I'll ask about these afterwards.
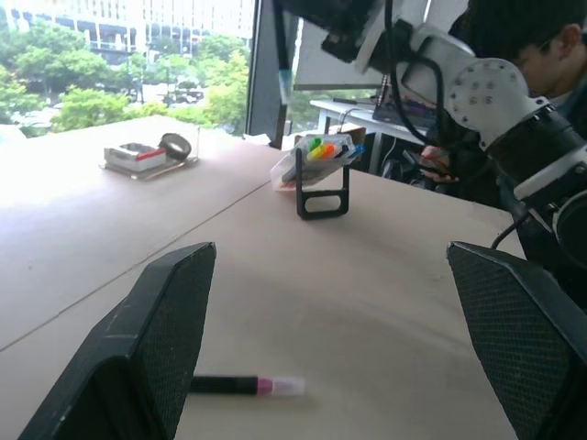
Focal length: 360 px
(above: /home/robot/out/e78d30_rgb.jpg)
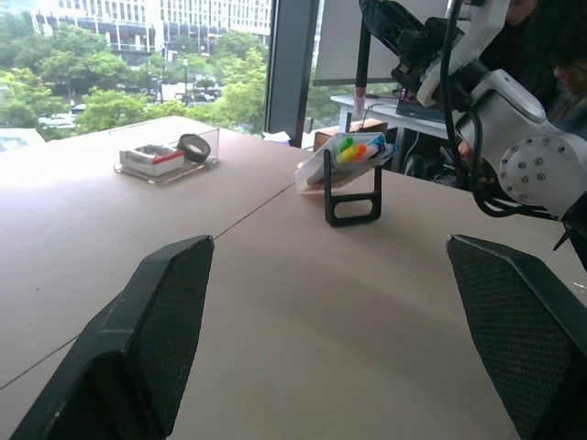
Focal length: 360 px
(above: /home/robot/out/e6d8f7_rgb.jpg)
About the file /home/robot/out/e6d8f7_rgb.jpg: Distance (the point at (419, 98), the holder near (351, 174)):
17 cm
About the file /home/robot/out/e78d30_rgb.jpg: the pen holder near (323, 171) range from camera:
48 cm
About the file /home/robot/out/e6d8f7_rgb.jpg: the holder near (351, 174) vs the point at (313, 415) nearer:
the point at (313, 415)
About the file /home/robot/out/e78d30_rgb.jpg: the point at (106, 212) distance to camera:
42 cm
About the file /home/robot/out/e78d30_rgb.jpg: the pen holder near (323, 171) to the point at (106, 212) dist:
27 cm
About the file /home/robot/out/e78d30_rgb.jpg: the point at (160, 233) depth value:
40 cm
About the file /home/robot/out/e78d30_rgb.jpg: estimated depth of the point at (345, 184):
49 cm
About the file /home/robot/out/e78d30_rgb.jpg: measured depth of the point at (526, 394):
7 cm
